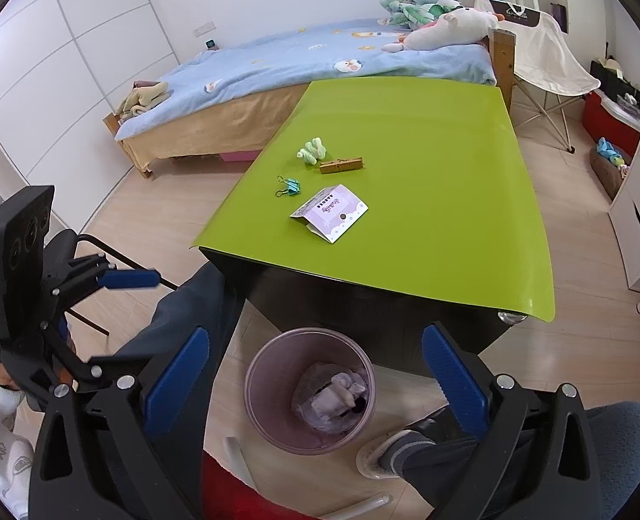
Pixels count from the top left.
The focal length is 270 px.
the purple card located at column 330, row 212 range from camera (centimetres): 29.1
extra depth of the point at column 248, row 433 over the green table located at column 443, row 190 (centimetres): 22.4
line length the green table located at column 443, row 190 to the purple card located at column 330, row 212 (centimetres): 14.5
